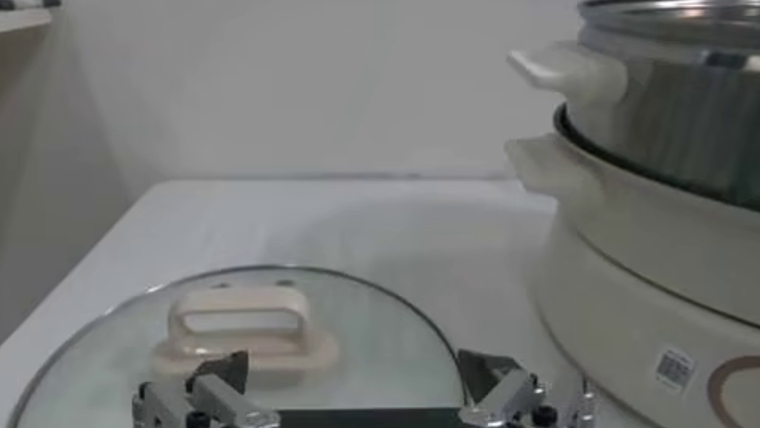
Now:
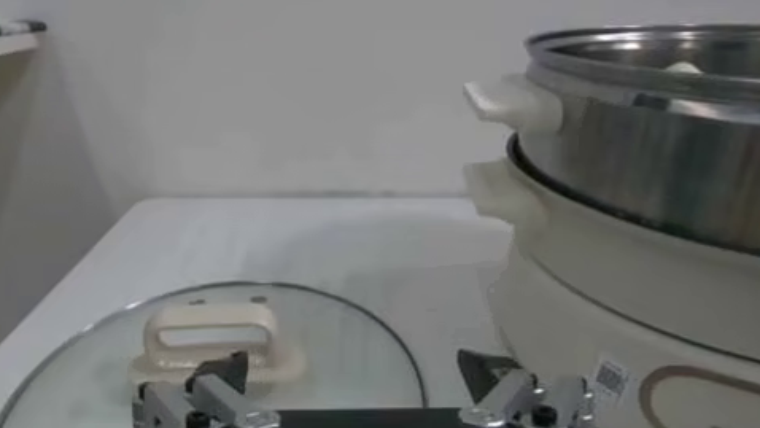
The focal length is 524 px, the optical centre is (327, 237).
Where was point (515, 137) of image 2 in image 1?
[563, 112]
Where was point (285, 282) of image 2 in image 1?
[312, 266]
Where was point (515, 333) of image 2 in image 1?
[561, 321]
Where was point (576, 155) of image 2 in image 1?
[641, 124]
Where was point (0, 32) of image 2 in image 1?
[14, 6]
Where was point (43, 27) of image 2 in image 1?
[58, 3]
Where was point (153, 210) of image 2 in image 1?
[171, 192]
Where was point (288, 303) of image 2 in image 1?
[317, 287]
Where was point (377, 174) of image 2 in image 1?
[402, 155]
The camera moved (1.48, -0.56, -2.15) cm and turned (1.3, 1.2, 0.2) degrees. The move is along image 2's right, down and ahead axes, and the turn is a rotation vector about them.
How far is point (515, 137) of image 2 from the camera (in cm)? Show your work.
Same point in image 1: (563, 112)
Lens distortion: small
With the camera's turn undone = (563, 112) rotated by (-1.3, -1.2, -0.2) degrees = (548, 125)
Shift in x = 548 − 515 = 33 px
Pixels from centre = 548 − 327 = 221 px
Depth = (focal length × move right − pixels from centre × move ahead) ÷ shift = (524 × 1.48 − 221 × (-2.15)) ÷ 33 = (775.52 − (-475.15)) ÷ 33 = 1250.67 ÷ 33 = 37.9 cm
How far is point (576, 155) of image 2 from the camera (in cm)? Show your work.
Same point in image 1: (641, 124)
Lens distortion: small
With the camera's turn undone = (641, 124) rotated by (-1.3, -1.2, -0.2) degrees = (625, 137)
Shift in x = 625 − 576 = 49 px
Pixels from centre = 625 − 327 = 298 px
Depth = (focal length × move right − pixels from centre × move ahead) ÷ shift = (524 × 1.48 − 298 × (-2.15)) ÷ 49 = (775.52 − (-640.7)) ÷ 49 = 1416.22 ÷ 49 = 28.9 cm
